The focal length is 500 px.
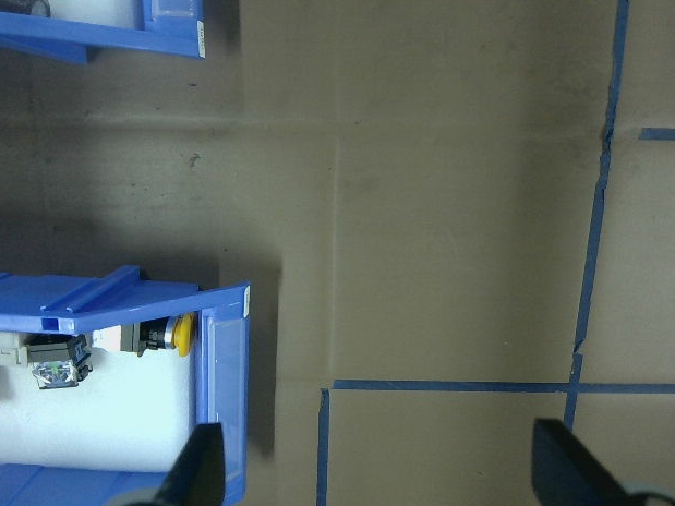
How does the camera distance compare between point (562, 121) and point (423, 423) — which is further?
point (423, 423)

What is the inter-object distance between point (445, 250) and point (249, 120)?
0.21 m

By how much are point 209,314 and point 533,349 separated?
29.8 centimetres

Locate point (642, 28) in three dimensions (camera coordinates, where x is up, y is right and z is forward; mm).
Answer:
(185, 252, 412)

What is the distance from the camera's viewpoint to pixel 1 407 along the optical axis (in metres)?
0.47

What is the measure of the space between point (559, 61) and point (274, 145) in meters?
0.25

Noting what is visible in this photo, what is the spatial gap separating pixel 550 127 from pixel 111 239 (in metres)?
0.39

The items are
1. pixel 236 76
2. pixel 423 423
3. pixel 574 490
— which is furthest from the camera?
pixel 423 423

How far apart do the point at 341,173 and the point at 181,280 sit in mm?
174

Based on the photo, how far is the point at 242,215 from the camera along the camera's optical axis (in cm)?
44.5

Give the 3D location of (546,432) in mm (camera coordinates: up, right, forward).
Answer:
(-48, 56, 135)

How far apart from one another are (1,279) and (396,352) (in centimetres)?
35.3

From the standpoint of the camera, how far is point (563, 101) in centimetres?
42.5

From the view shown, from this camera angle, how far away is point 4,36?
306 millimetres

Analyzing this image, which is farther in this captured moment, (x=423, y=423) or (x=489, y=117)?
(x=423, y=423)

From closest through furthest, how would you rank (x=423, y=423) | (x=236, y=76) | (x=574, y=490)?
1. (x=574, y=490)
2. (x=236, y=76)
3. (x=423, y=423)

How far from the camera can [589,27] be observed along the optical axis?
412mm

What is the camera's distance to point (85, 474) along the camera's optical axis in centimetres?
47.7

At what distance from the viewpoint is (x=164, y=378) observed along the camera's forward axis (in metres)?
0.47

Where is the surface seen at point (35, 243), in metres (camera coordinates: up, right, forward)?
(0.008, -0.269, 0.449)

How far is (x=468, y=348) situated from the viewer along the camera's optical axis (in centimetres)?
47.3

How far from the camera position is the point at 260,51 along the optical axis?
41.5 centimetres

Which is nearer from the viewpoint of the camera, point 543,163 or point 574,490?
point 574,490
